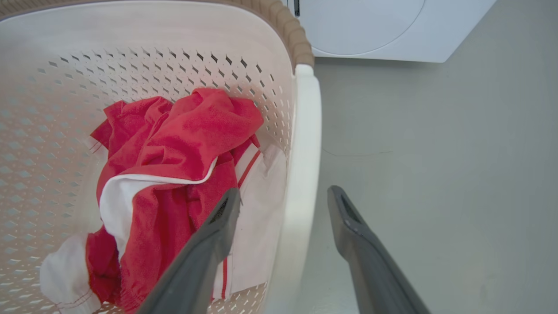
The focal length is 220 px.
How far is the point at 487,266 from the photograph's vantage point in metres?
0.194

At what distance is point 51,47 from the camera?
0.580ft

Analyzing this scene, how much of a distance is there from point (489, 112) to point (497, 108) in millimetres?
11

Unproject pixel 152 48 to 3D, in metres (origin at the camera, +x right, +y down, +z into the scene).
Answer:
(-0.099, -0.085, 0.176)

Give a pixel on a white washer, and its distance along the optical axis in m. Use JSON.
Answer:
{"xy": [373, 23], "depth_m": 0.221}

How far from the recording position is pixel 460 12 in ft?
0.644

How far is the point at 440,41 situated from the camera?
0.230m

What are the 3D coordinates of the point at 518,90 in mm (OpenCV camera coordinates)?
(279, -79, 244)

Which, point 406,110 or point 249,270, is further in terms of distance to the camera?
point 406,110

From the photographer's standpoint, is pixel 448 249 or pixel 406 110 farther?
pixel 406 110

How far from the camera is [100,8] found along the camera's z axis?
0.151m

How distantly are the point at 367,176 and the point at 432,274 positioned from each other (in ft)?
0.375

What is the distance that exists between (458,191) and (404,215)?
6.3cm

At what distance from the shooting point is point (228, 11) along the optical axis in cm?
13.1

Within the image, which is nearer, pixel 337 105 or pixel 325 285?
pixel 325 285

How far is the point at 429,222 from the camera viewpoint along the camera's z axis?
0.215 meters

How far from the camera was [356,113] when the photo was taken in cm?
26.4

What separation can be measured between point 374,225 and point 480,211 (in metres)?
0.108
